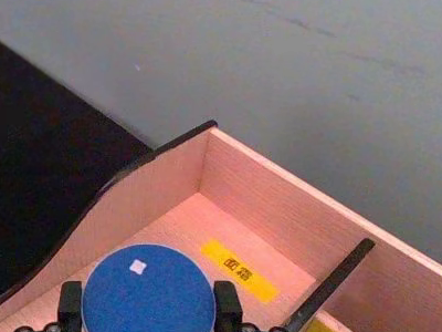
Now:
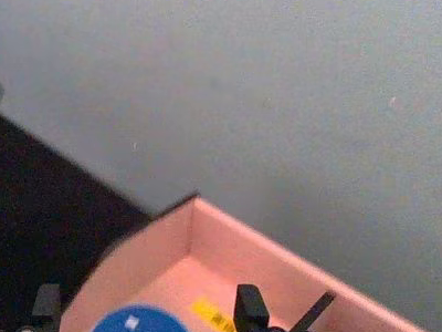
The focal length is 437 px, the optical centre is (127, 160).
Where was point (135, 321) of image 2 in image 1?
[141, 266]
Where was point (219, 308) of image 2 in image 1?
[235, 252]
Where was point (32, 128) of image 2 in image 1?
[19, 48]
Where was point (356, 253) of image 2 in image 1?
[384, 198]
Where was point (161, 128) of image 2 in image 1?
[168, 49]
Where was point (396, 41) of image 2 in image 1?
out of view
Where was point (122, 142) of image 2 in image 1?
[120, 64]
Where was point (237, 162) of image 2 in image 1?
[255, 89]
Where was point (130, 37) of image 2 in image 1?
out of view
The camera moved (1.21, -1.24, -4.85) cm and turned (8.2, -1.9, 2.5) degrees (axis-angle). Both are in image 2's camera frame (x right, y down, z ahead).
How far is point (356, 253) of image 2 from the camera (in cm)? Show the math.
Same point in image 1: (384, 198)
Lens distortion: small
Corrected for the turn = (384, 198) rotated by (-8.2, 1.9, -2.5) degrees = (413, 252)
Shift in x = 413 - 356 = 57 px
Pixels from centre = 413 - 127 = 286 px
Depth = (focal length * move right - pixels from centre * move ahead) / shift = (437 * 1.21 - 286 * (-4.85)) / 57 = (528.77 - (-1387.1)) / 57 = 1915.87 / 57 = 33.6 cm
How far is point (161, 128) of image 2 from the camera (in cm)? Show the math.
Same point in image 1: (168, 49)
Lens distortion: small
Corrected for the turn = (168, 49) rotated by (-8.2, 1.9, -2.5) degrees = (178, 111)
Shift in x = 178 - 161 = 17 px
Pixels from centre = 178 - 127 = 51 px
Depth = (focal length * move right - pixels from centre * move ahead) / shift = (437 * 1.21 - 51 * (-4.85)) / 17 = (528.77 - (-247.35)) / 17 = 776.12 / 17 = 45.7 cm
